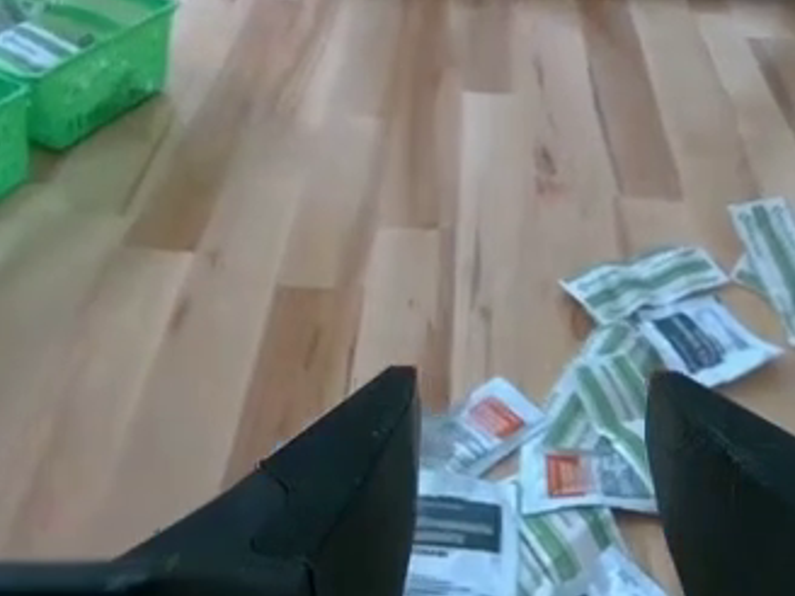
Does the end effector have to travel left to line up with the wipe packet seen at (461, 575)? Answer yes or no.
yes
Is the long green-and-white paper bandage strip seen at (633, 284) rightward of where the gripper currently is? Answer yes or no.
yes
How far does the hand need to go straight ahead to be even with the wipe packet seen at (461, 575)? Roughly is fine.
about 13 cm
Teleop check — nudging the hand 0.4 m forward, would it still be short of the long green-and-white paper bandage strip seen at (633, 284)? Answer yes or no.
no
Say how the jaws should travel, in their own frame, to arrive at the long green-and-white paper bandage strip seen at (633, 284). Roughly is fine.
right: 7 cm, then down: 9 cm, then forward: 28 cm
